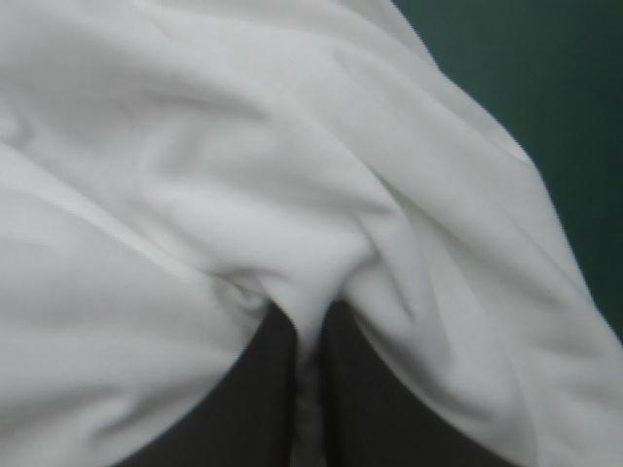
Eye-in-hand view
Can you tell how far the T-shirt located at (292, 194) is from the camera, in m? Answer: 0.112
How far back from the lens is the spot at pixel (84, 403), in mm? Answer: 108
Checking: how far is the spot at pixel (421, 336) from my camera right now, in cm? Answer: 11.1
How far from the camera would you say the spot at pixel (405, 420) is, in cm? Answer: 6.9
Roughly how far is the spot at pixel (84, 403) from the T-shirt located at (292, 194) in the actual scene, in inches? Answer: 2.6
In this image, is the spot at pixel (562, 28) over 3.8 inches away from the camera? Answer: Yes
